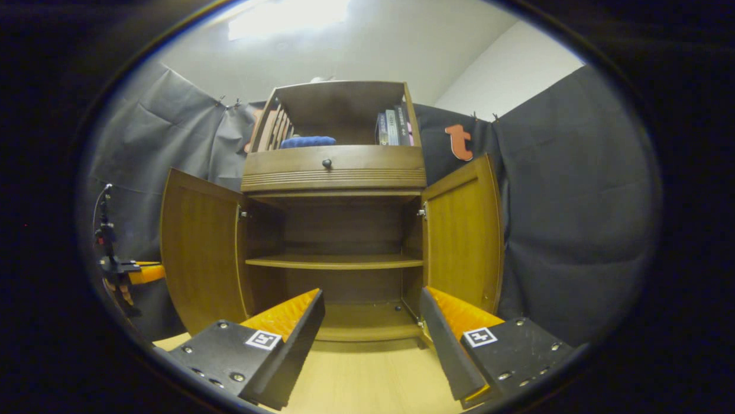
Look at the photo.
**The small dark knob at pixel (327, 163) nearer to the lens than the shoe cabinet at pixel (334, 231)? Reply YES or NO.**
YES

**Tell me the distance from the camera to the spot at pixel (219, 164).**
30.3 inches

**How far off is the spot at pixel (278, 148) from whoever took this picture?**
29.7 inches

